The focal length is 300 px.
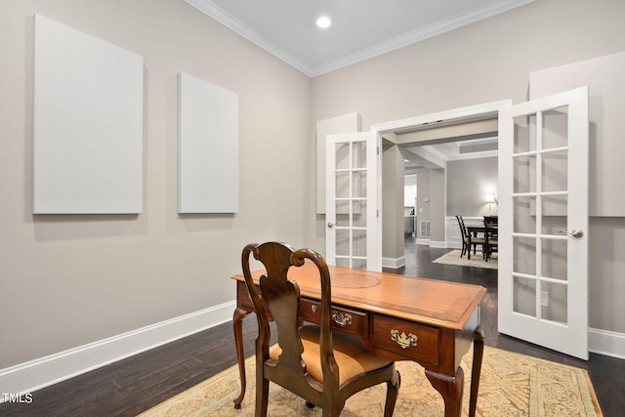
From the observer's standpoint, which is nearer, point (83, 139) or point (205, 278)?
point (83, 139)

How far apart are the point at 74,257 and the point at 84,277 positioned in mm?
162

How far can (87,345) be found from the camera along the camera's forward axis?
2086 millimetres

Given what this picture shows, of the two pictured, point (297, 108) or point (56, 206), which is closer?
point (56, 206)

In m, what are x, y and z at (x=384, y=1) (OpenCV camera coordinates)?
(0.68, -1.98, 2.83)

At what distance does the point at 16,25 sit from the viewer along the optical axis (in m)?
1.84

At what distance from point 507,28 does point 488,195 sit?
22.1 ft

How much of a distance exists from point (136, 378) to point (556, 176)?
3.55 m

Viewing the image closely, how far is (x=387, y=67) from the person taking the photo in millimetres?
3574

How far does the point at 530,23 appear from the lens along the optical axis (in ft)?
8.89

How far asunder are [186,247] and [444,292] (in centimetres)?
224

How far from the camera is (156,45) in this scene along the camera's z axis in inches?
99.2

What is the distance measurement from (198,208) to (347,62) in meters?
2.66

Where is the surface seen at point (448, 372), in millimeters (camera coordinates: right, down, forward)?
(469, 565, 1020)

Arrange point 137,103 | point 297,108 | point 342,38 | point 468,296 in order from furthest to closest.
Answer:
point 297,108 → point 342,38 → point 137,103 → point 468,296

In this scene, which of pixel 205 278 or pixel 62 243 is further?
pixel 205 278

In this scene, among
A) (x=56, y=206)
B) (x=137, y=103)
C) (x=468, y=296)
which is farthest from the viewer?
(x=137, y=103)

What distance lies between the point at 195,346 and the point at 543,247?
306 centimetres

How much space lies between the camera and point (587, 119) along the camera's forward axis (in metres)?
2.25

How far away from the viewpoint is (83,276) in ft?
6.87

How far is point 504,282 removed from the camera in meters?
2.68

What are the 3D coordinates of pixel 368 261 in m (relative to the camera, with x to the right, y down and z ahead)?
(0.67, 0.63, 3.55)

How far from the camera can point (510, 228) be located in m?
2.66
